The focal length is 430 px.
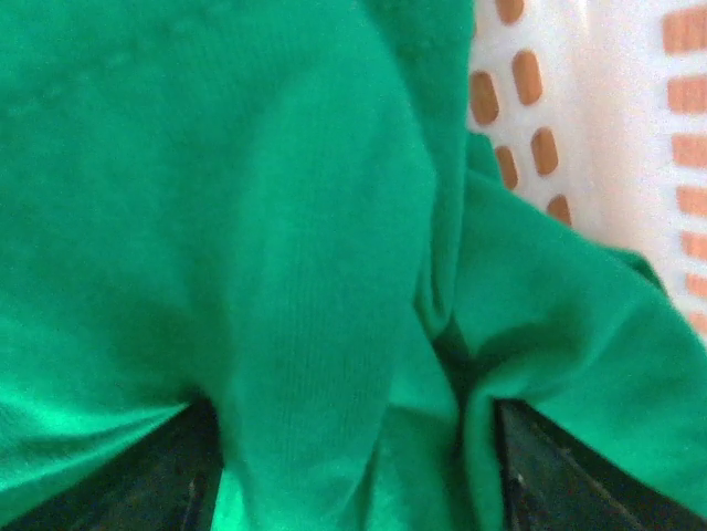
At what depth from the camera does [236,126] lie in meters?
0.071

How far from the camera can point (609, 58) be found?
80mm

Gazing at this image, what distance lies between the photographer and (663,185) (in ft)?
0.277

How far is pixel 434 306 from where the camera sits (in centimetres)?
8.4

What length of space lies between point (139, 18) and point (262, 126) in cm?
2.5

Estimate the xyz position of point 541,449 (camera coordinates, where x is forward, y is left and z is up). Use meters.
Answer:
(0.074, -0.033, -0.032)

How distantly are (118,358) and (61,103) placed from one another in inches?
1.76

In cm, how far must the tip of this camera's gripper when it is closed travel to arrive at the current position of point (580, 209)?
7.0

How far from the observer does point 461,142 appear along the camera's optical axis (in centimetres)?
7.7

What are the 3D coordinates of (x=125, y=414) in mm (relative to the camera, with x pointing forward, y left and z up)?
(82, 43, -28)

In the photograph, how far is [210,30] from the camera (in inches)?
2.60

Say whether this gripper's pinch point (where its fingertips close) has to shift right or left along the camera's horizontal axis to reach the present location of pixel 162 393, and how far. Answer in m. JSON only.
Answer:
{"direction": "left", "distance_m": 0.037}

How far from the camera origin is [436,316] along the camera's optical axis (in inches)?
3.30

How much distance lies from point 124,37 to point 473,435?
0.309 feet

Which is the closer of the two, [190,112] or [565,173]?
[190,112]

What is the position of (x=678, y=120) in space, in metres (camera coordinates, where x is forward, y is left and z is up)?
(0.077, -0.059, 0.026)

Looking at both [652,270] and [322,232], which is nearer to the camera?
[322,232]

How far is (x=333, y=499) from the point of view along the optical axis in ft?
0.276

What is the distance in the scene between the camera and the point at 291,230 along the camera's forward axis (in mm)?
72

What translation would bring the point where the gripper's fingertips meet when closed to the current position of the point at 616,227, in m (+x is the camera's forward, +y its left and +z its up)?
(0.000, -0.058, 0.044)

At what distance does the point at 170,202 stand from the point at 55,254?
0.070 feet

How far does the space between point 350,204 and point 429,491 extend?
5.9cm

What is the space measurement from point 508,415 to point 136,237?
0.259ft
